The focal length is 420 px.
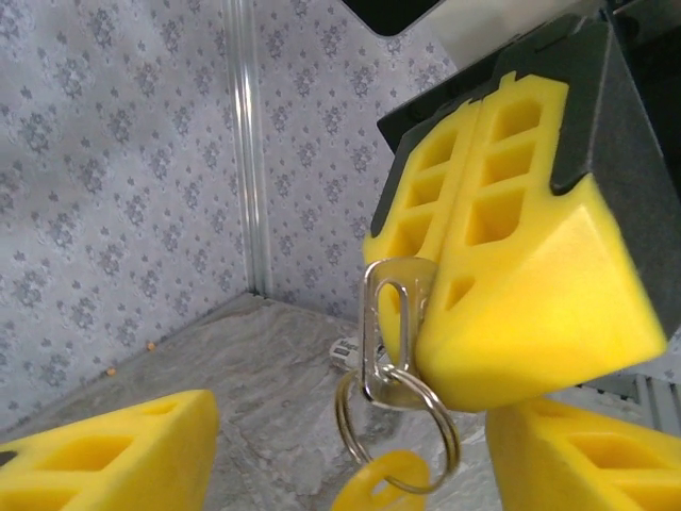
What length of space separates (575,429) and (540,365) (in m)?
0.015

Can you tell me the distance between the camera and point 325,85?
2.424 feet

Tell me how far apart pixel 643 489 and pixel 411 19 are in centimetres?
11.0

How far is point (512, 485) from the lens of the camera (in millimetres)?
80

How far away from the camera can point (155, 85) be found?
25.88 inches

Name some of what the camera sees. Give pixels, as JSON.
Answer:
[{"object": "keyring", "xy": [403, 414]}]

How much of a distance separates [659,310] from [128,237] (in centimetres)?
71.6

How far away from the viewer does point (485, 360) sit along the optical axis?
0.065 meters

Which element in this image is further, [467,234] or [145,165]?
[145,165]

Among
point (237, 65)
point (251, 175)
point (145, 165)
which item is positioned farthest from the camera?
point (251, 175)

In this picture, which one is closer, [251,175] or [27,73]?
[27,73]

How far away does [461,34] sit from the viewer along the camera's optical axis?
0.399 feet

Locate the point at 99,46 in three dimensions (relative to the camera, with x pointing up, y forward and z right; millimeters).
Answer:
(291, 572, -341)

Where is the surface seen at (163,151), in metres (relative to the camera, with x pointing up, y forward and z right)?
(0.174, 0.692, -0.304)

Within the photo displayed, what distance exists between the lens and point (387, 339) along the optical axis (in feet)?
0.244

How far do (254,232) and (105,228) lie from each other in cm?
32.3

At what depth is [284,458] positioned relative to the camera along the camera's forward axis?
493 mm

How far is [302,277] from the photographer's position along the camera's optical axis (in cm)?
90.8
